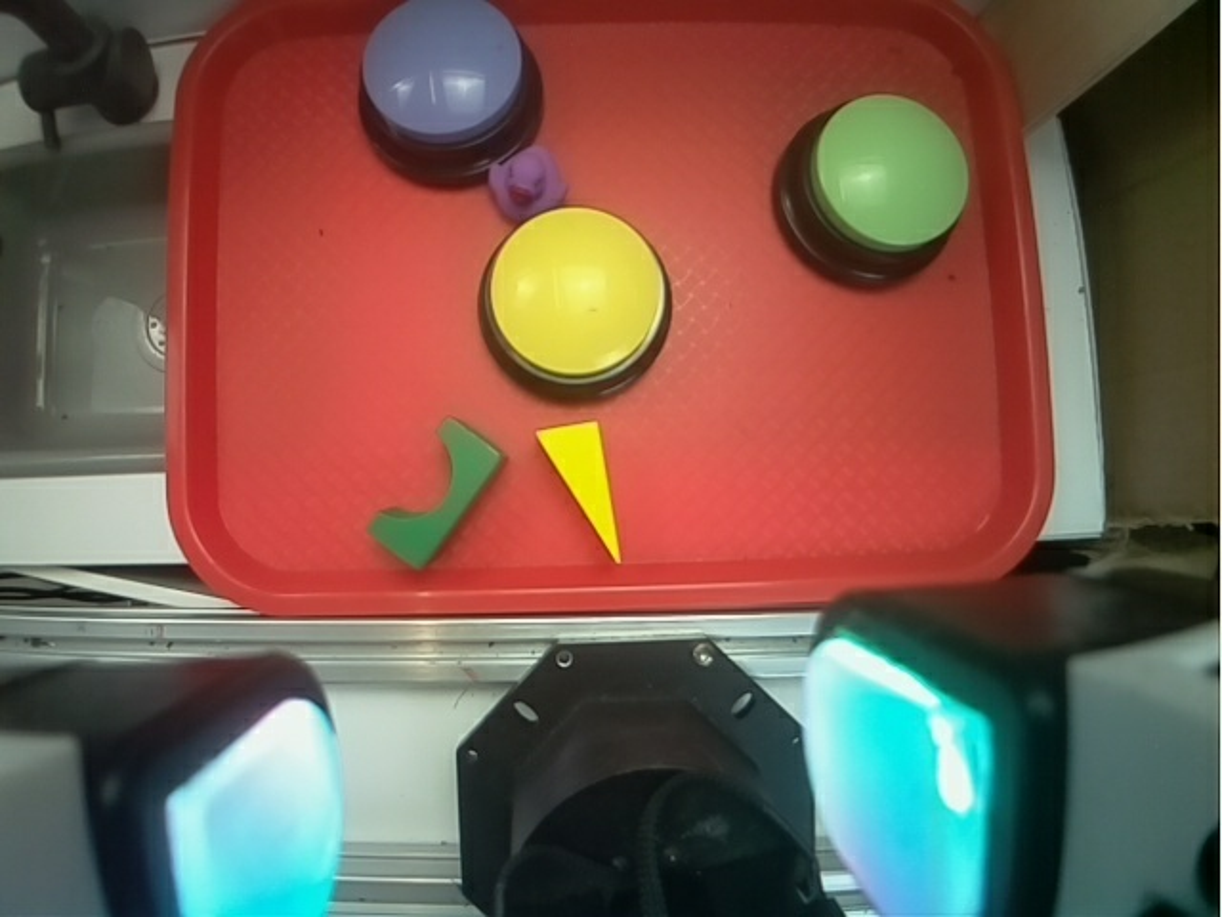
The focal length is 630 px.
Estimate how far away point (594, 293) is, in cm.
26.1
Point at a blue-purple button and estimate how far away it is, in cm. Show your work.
Position in the image: (451, 75)
Endpoints: (359, 92), (541, 92)
Apparent size = 541 − 359 = 182 px
Physical size ≈ 8.0 cm
Depth = focal length × physical size ÷ apparent size = 630 × 8.0 ÷ 182 = 27.7 cm
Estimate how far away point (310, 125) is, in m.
0.295
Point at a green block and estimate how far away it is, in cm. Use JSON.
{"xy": [451, 511], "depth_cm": 26.3}
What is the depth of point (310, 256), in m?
0.293
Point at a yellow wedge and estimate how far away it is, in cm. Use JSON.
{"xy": [581, 482], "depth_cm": 26.2}
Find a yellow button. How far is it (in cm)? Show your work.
Position in the image: (573, 291)
Endpoints: (482, 301), (669, 301)
Apparent size = 669 − 482 = 187 px
Physical size ≈ 7.9 cm
Depth = focal length × physical size ÷ apparent size = 630 × 7.9 ÷ 187 = 26.6 cm
